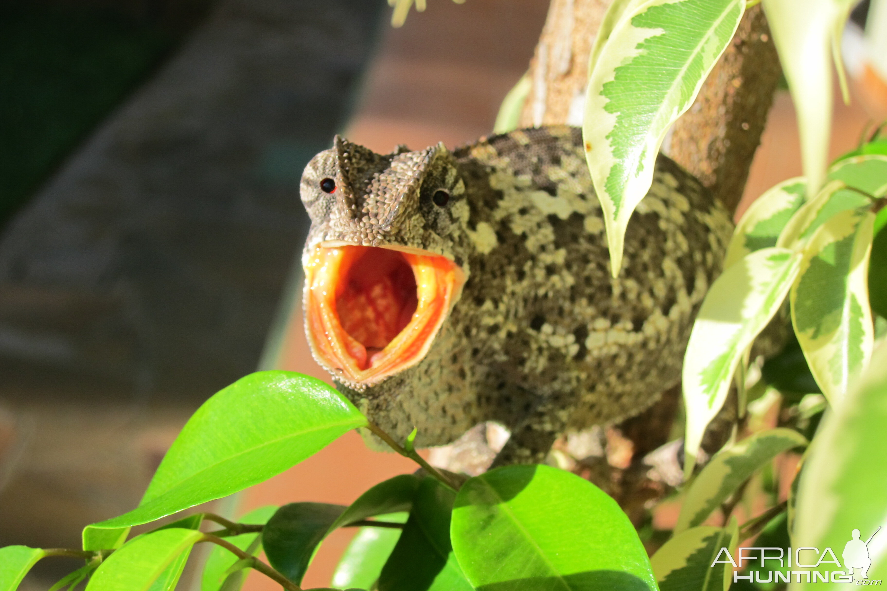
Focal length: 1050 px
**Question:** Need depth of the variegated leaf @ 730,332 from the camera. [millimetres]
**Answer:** about 225 millimetres

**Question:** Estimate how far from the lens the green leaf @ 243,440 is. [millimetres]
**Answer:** about 203 millimetres

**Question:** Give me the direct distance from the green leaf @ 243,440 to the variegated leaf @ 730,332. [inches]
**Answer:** about 4.1 inches

